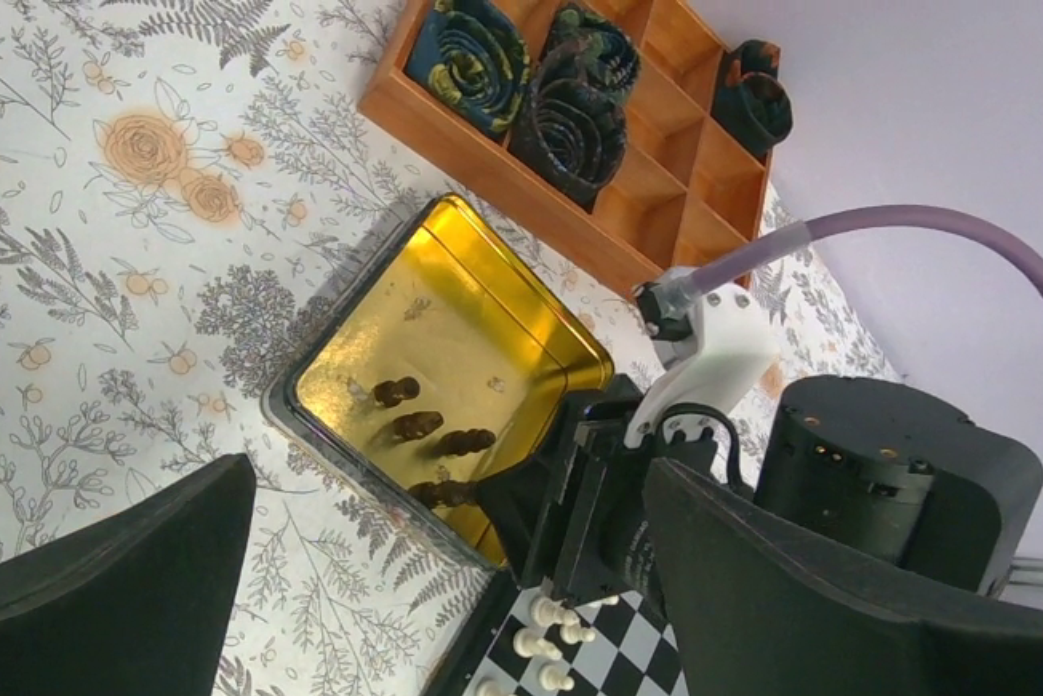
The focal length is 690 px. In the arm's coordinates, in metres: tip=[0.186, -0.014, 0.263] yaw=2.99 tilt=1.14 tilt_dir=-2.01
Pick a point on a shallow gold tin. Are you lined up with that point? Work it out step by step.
Shallow gold tin: at (456, 324)
Spot straight below the gripper: (205, 502)
Gap right in the image ≈ 0.156 m
Gap up in the image ≈ 0.121 m
Image right, in the arm's axes = (cos(yaw), sin(yaw)) = (cos(2.99), sin(2.99)) = (-0.989, 0.151)
Image up, in the arm's axes = (-sin(yaw), cos(yaw)) = (-0.151, -0.989)
Move = gap right · image right + gap up · image up = 0.156 · (-0.989, 0.151) + 0.121 · (-0.151, -0.989) = (-0.173, -0.096) m
Target = tip + move = (0.186, -0.014) + (-0.173, -0.096) = (0.013, -0.110) m
Distance to move = √((-0.173)² + (-0.096)²) = 0.198 m
Lined up (within 0.02 m)? 0.198 ≥ 0.02, so no
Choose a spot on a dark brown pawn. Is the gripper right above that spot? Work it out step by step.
Dark brown pawn: at (400, 391)
Spot straight below the gripper: (205, 502)
Gap right in the image ≈ 0.100 m
Gap up in the image ≈ 0.065 m
Image right, in the arm's axes = (cos(yaw), sin(yaw)) = (cos(2.99), sin(2.99)) = (-0.989, 0.151)
Image up, in the arm's axes = (-sin(yaw), cos(yaw)) = (-0.151, -0.989)
Move = gap right · image right + gap up · image up = 0.100 · (-0.989, 0.151) + 0.065 · (-0.151, -0.989) = (-0.109, -0.049) m
Target = tip + move = (0.186, -0.014) + (-0.109, -0.049) = (0.077, -0.063) m
Distance to move = √((-0.109)² + (-0.049)²) = 0.120 m
Lined up (within 0.02 m)? 0.120 ≥ 0.02, so no
